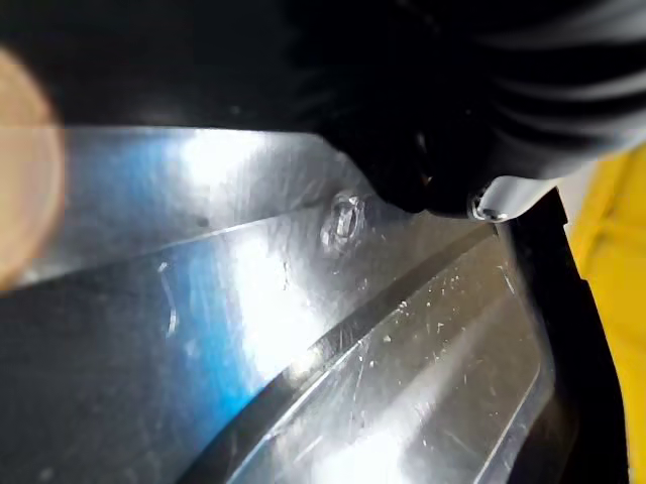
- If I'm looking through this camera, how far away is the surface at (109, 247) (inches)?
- 2.6 in
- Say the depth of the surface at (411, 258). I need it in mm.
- 121 mm
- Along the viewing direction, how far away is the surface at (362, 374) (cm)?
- 9.8 cm
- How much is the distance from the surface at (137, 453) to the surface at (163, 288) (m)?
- 0.036 m
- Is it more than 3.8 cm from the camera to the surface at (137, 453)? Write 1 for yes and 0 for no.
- 1
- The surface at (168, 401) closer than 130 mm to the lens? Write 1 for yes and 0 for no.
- 1
